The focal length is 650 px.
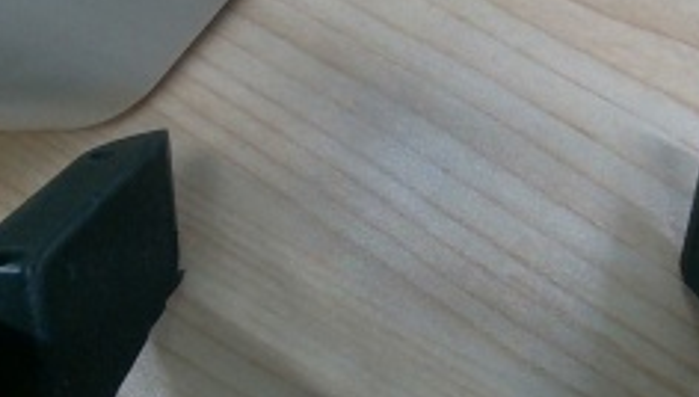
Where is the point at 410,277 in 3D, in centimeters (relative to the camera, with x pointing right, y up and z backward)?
(1.0, -1.2, -10.1)

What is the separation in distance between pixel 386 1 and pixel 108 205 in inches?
2.85

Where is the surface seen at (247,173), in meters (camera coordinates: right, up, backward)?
(-0.017, 0.004, -0.109)

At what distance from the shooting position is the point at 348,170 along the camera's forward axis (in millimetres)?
109

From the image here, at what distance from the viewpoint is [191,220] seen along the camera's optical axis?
0.348ft

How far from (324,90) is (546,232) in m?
0.045

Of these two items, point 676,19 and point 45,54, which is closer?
point 45,54

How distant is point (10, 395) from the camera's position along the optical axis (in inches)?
2.55

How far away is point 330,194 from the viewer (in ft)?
0.352

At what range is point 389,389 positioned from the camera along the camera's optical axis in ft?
0.312

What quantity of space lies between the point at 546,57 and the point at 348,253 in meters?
0.052

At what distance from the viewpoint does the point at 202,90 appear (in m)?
0.116

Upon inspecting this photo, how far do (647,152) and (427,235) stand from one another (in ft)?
0.135

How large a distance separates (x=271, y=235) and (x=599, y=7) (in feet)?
0.250

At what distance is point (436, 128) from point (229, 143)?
36 mm

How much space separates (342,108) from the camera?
11.3 cm

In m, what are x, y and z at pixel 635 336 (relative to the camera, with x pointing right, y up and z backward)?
(0.043, -0.020, -0.097)

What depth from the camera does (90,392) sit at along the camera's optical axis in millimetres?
70

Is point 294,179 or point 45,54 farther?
point 294,179

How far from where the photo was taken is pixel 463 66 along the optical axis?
0.381 feet

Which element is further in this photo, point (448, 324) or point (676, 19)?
point (676, 19)
